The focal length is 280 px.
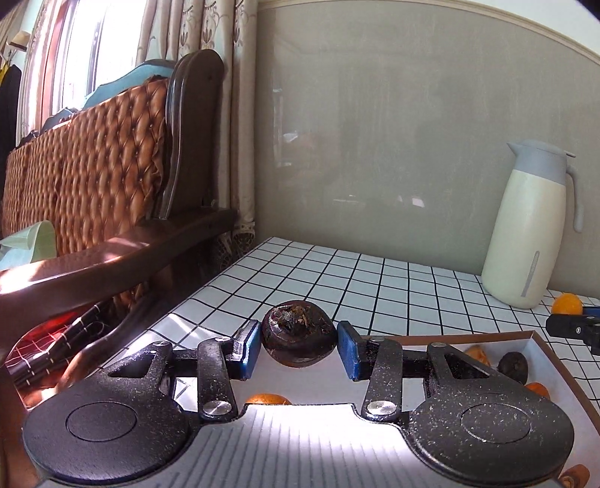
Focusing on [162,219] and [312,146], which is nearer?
[162,219]

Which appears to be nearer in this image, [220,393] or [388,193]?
[220,393]

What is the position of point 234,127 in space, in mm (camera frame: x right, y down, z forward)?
(-134, -269, 520)

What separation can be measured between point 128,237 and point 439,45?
2.108ft

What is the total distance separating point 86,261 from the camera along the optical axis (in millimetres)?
271

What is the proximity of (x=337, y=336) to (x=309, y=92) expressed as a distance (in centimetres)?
51.2

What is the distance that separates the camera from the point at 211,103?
47.4 cm

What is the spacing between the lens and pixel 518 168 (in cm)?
32.7

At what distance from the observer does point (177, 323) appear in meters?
0.307

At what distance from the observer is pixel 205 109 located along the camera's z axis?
1.518 feet

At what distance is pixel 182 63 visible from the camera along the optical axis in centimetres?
39.0

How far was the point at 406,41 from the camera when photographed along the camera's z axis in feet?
1.268

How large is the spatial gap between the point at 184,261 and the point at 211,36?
1.585 ft

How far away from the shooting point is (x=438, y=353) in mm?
87

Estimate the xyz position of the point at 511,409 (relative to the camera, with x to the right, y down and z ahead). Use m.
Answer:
(0.054, 0.038, 0.048)

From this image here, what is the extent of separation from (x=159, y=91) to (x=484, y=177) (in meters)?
0.637

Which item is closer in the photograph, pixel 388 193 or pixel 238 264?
pixel 238 264

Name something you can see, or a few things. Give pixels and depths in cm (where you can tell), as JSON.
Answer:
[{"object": "shallow white box", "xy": [540, 344]}, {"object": "dark brown dried fruit", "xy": [298, 334], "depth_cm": 13.5}]
